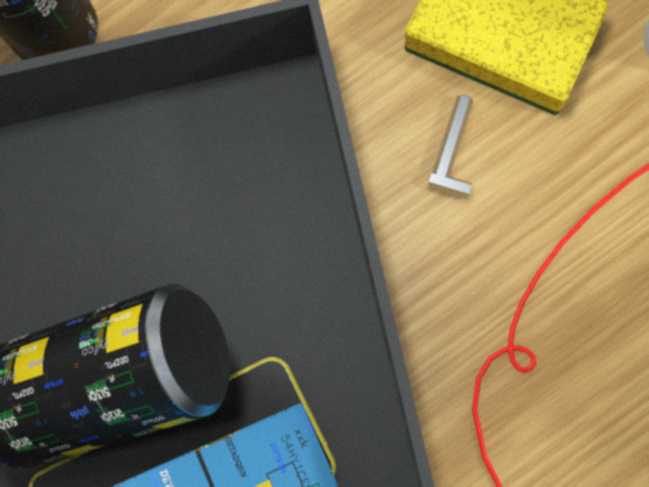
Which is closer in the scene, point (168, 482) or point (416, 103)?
point (168, 482)

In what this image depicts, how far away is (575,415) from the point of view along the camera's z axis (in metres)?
0.57

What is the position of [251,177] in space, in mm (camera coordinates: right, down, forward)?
(-41, -38, 596)

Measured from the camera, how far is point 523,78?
22.49 inches

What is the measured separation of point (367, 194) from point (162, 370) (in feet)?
0.58

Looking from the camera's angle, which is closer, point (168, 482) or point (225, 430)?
point (168, 482)

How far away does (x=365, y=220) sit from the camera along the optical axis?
515 mm

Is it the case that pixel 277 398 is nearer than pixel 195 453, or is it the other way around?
pixel 195 453

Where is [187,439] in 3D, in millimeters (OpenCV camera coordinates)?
(-74, 106, 563)

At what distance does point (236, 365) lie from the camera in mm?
577

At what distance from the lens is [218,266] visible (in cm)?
58.8

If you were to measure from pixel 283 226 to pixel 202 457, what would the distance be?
0.14 metres

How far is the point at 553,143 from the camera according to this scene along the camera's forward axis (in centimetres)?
59.4

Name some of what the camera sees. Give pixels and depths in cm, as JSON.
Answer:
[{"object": "sponge", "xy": [509, 44], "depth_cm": 57.5}, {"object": "hex key", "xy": [450, 151], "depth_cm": 58.7}, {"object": "can", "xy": [111, 375], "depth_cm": 48.4}]

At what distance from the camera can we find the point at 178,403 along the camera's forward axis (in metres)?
0.48

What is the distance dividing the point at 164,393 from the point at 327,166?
17.9 cm

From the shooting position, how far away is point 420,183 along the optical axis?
1.948ft

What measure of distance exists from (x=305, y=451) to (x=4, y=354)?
0.16 m
